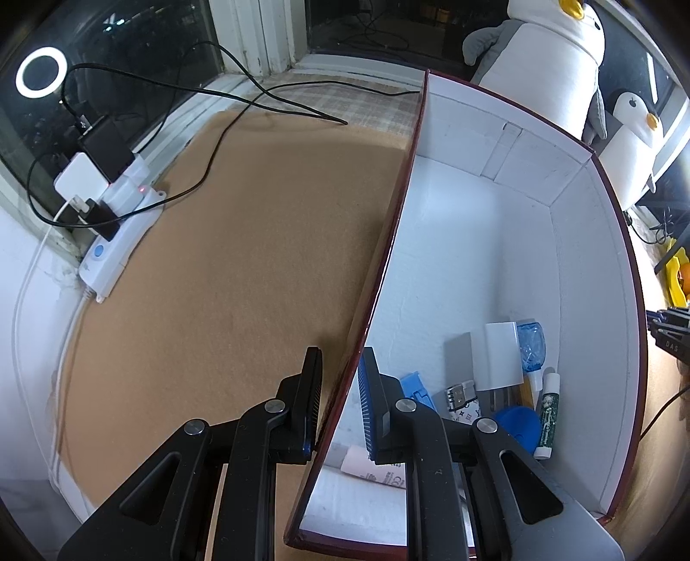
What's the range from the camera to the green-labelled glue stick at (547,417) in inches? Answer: 5.4 in
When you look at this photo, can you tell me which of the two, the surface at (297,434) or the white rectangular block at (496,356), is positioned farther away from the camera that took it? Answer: The white rectangular block at (496,356)
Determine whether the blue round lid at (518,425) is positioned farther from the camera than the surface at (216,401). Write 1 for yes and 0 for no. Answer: 0
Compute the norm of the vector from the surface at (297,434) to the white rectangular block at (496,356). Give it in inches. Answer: 5.8 in
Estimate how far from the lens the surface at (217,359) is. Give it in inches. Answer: 7.0 in
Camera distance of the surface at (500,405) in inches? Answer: 5.8 in
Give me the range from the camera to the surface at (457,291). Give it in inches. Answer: 7.7 in
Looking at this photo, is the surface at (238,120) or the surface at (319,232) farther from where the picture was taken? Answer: The surface at (238,120)
